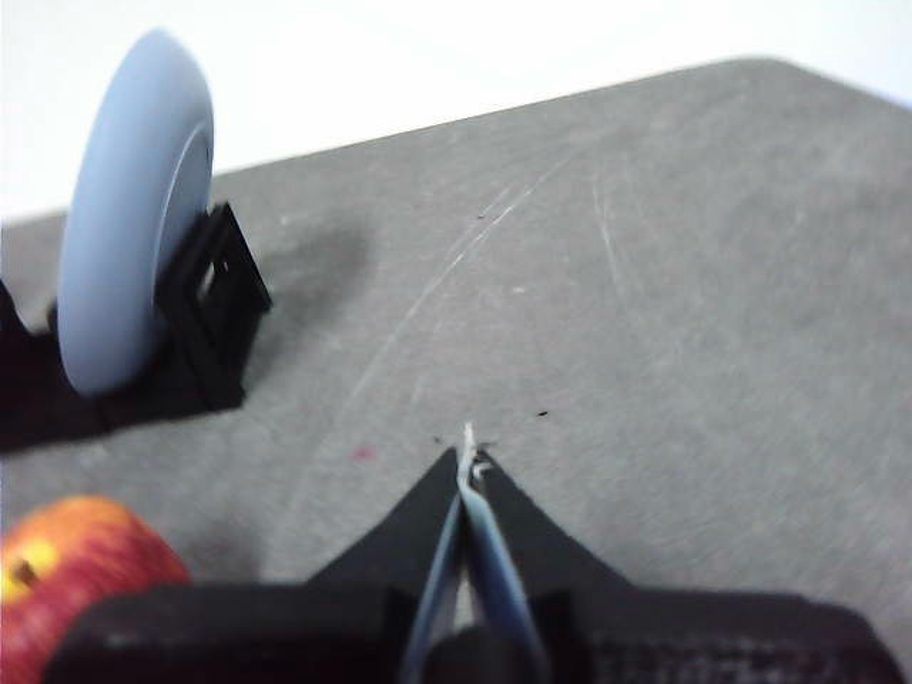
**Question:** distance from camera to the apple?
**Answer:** ~0.210 m

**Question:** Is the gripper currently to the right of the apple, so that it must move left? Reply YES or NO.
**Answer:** YES

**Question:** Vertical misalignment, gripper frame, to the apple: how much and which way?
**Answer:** down 0.067 m

